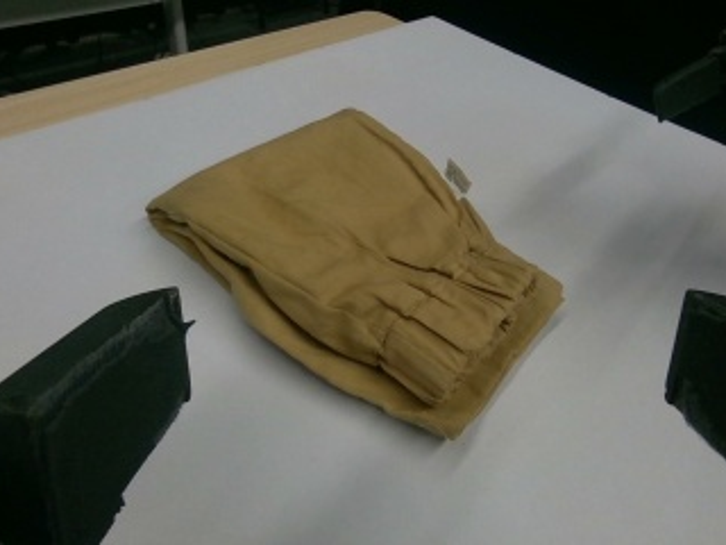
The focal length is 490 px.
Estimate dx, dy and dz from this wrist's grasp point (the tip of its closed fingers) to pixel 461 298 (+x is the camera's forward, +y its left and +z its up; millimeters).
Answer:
(132, -35, -6)

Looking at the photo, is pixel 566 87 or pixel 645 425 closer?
pixel 645 425

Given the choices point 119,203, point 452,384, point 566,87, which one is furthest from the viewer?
point 566,87

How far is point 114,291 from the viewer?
0.274 metres

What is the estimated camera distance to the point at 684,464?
0.239 meters

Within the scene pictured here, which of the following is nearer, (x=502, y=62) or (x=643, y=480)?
(x=643, y=480)

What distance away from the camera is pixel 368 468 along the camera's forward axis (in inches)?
8.72

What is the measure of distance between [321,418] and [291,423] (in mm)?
14

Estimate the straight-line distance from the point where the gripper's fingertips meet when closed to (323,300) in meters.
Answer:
0.132

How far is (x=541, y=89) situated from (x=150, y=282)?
440mm

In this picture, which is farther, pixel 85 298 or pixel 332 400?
pixel 85 298

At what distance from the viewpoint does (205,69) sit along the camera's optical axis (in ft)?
1.650

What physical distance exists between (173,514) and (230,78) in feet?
1.235

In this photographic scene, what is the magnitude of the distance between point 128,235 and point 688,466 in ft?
1.099

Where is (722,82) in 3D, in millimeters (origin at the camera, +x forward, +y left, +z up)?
(285, -216, 114)

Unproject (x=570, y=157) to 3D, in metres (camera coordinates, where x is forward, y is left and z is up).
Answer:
(0.429, -0.184, 0.102)

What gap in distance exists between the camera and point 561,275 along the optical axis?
32.4 centimetres

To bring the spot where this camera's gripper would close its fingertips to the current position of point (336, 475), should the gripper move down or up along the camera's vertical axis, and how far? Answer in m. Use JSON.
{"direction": "down", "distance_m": 0.082}

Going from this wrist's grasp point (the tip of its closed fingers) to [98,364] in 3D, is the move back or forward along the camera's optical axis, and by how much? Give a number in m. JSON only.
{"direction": "back", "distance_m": 0.048}

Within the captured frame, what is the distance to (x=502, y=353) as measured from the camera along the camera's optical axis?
26.0 cm

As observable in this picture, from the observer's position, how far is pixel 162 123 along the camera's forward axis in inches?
15.36

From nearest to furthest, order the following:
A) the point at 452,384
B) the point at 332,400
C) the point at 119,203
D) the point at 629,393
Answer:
the point at 452,384
the point at 332,400
the point at 629,393
the point at 119,203

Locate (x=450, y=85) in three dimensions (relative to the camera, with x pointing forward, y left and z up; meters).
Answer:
(0.498, -0.089, 0.191)

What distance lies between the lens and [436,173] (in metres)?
0.338

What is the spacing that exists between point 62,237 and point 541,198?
1.083 ft

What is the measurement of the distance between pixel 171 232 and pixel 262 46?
34.4 cm

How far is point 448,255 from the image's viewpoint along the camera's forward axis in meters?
0.284
